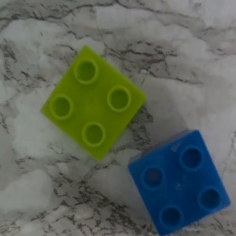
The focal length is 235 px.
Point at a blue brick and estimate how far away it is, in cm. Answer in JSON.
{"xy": [178, 182], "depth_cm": 9.3}
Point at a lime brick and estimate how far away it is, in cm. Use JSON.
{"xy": [94, 102], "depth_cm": 9.3}
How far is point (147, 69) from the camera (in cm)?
10.6
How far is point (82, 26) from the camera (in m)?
0.107
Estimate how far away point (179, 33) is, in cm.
10.4
